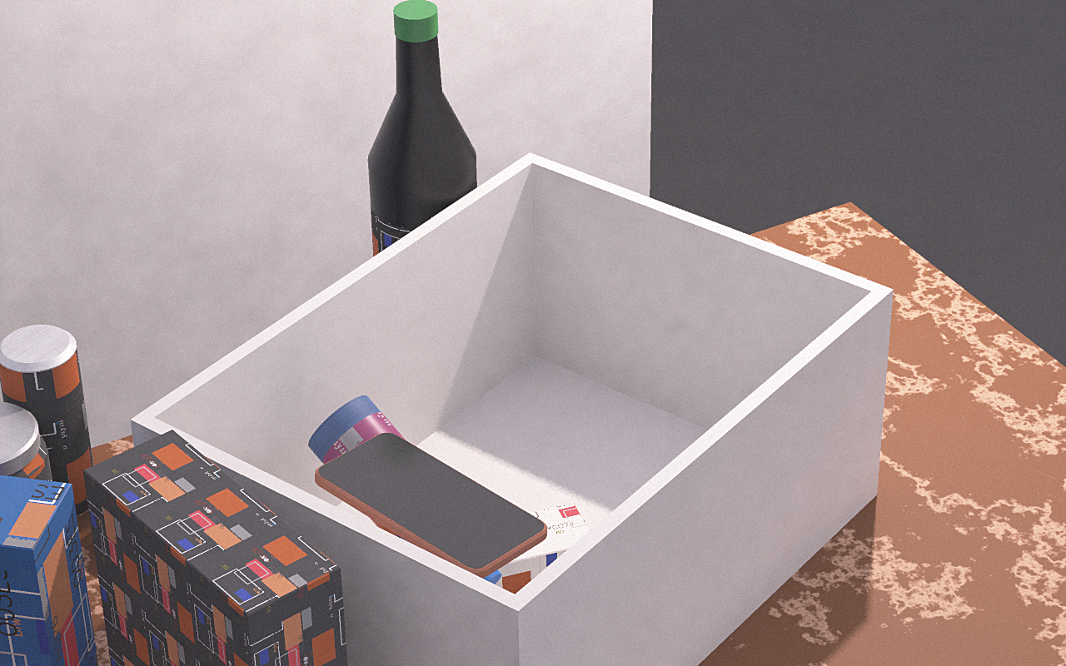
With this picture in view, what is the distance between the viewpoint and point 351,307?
5.490ft

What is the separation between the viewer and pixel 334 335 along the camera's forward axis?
1668 millimetres

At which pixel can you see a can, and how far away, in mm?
(51, 399), 1672 mm

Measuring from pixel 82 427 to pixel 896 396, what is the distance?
586mm

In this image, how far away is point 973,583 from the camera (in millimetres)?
1666

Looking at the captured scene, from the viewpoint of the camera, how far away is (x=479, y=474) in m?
1.767

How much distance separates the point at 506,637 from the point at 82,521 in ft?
1.448

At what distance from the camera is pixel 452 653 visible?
144.7 centimetres

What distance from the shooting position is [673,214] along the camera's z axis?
1731 mm

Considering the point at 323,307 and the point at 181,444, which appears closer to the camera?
the point at 181,444

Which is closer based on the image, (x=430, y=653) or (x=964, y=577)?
(x=430, y=653)

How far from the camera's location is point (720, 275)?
1.727 m

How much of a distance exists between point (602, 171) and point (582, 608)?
96.1 cm

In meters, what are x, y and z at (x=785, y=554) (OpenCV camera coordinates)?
(0.166, 0.145, 1.655)

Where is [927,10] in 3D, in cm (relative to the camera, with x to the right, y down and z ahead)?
(62.4, -51.1, 399.5)

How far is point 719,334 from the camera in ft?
5.754

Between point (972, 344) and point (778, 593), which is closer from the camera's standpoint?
point (778, 593)

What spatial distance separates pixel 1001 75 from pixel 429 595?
255.8 centimetres
